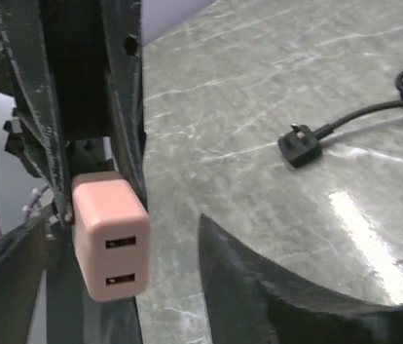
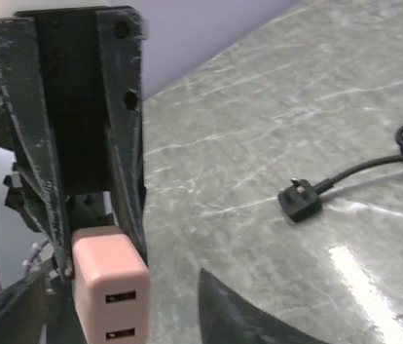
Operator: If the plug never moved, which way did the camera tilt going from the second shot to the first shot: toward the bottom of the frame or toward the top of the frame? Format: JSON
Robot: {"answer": "toward the bottom of the frame"}
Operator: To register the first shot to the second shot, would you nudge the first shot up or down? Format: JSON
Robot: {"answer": "down"}
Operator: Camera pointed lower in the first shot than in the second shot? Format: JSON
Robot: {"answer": "yes"}
